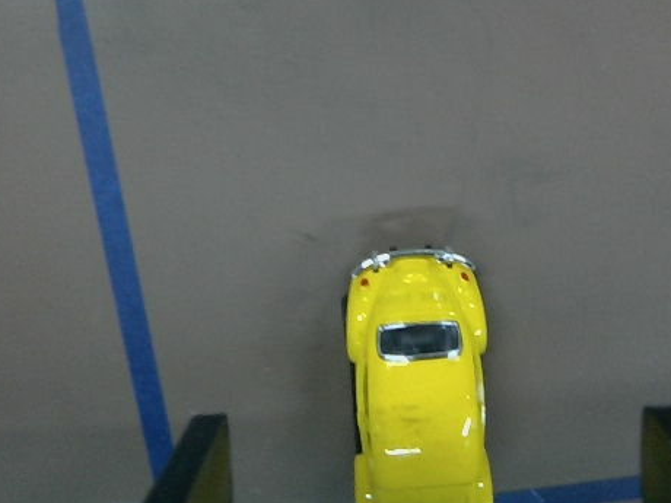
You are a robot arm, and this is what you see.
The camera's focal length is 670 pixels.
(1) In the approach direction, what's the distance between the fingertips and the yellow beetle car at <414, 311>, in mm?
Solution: 49 millimeters.
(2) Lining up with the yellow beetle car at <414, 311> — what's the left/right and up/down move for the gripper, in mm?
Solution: Left by 2 millimeters / up by 14 millimeters.
